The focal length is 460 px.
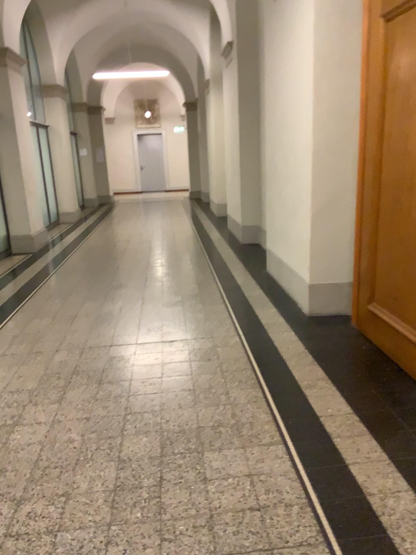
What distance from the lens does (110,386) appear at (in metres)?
2.90

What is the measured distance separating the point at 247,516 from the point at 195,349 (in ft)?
5.41

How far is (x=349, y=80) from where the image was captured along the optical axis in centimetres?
339

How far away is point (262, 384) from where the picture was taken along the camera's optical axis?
2824 mm

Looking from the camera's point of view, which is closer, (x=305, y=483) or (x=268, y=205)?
(x=305, y=483)

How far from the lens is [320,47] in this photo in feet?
11.4

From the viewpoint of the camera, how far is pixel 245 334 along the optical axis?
143 inches

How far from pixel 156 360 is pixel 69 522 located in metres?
1.49

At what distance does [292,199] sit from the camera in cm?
429

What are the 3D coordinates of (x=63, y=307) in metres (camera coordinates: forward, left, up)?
(4.36, 1.37, -0.35)

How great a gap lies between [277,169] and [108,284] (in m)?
2.16

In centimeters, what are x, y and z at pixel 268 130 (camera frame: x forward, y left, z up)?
(466, -63, 144)

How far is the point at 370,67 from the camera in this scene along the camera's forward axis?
3199 millimetres

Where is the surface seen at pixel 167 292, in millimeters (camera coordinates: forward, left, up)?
(4676, 411, -218)

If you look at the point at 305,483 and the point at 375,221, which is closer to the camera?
the point at 305,483

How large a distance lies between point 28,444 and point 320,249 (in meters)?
2.60

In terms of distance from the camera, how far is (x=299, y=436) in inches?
90.3

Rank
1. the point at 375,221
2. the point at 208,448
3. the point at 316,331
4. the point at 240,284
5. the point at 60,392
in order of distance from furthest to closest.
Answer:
the point at 240,284 → the point at 316,331 → the point at 375,221 → the point at 60,392 → the point at 208,448

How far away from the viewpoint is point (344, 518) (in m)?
1.77

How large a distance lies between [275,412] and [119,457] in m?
0.86

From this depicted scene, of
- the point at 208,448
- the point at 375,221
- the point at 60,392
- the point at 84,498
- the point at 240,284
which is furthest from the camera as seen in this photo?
the point at 240,284

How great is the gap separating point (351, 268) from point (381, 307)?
2.33 ft

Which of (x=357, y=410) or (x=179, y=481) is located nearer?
(x=179, y=481)
